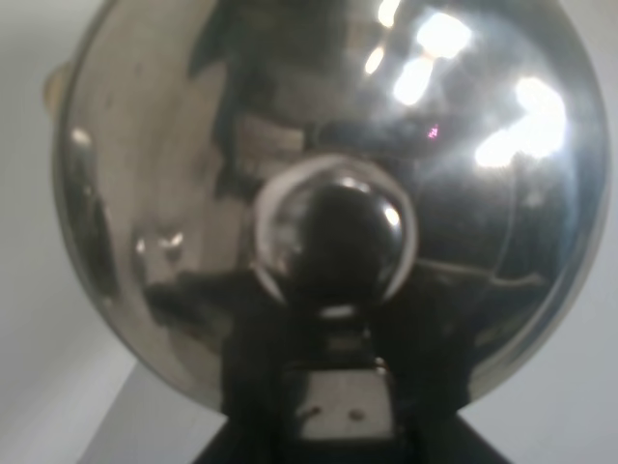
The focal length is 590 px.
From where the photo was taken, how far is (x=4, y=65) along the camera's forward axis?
16.5 centimetres

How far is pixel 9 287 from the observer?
205mm

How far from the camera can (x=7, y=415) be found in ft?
0.77

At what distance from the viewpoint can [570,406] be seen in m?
0.32

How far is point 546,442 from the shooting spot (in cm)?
32.0

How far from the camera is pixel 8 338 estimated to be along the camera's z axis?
216 millimetres
